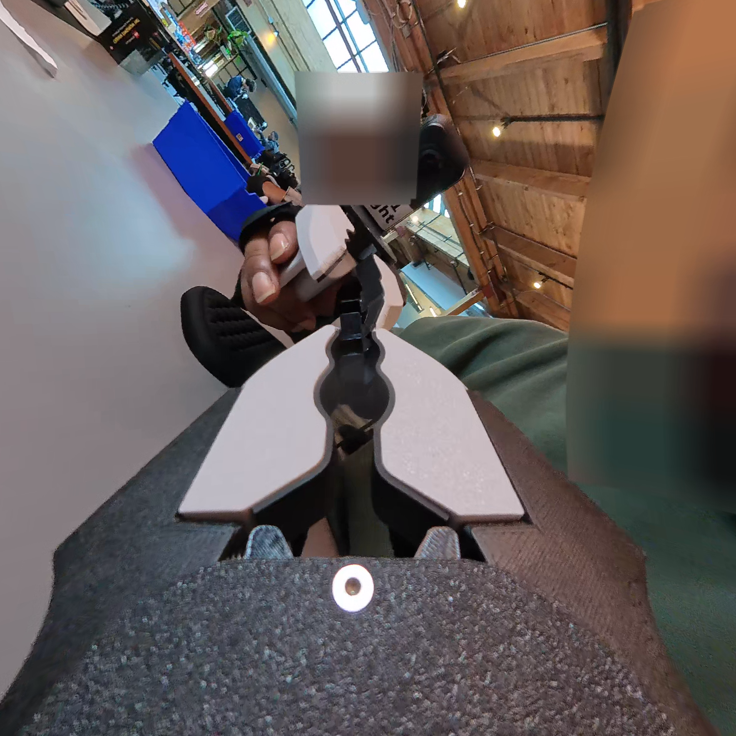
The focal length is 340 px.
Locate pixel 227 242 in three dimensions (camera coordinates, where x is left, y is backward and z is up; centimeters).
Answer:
(25.5, -58.9, 22.7)

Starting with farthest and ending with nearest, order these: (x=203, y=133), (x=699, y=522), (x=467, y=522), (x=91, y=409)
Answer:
(x=203, y=133) → (x=699, y=522) → (x=91, y=409) → (x=467, y=522)

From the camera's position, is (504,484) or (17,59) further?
(17,59)

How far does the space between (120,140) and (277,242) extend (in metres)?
0.454

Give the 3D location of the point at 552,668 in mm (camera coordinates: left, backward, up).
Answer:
(-23, -44, -37)

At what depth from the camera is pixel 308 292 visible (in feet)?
0.771

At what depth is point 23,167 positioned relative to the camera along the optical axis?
0.225m

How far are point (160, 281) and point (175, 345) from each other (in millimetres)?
82

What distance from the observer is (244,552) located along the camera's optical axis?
0.062 meters

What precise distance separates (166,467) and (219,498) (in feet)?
0.050

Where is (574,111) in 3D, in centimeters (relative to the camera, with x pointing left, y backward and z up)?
(-192.8, -311.7, 241.8)

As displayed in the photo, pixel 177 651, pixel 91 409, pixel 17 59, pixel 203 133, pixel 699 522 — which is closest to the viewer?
pixel 177 651

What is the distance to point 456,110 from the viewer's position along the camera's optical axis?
4.477 metres

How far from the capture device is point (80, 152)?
0.313 metres

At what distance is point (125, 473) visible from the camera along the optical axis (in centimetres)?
16.0

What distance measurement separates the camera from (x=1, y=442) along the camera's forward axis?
0.124m

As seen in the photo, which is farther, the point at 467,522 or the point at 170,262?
the point at 170,262

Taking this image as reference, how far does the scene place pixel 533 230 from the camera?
4838mm

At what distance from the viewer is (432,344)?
441 millimetres

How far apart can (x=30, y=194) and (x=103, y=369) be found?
0.477ft

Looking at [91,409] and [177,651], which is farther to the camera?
[91,409]

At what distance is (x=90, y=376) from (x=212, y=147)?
0.571m

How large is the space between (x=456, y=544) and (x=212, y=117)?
3.037 m
